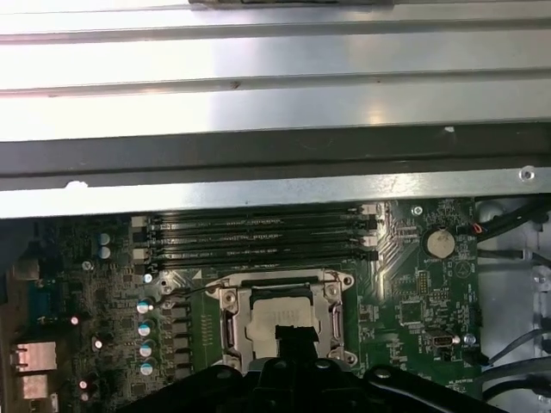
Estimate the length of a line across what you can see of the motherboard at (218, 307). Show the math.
Real size ≈ 30.9 cm
Opposite edges: (28, 317), (477, 295)
Size in pixels = √((477 − 28)² + (317 − 295)²) = 450 px
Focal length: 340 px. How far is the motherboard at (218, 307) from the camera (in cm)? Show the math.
Distance = focal length × real size ÷ size in pixels = 340 × 30.9 ÷ 450 = 23.3 cm
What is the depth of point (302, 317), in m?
0.231
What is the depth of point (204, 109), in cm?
25.9
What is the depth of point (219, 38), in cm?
25.8
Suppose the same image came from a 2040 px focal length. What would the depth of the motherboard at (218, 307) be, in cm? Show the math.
Distance = focal length × real size ÷ size in pixels = 2040 × 30.9 ÷ 450 = 140.1 cm
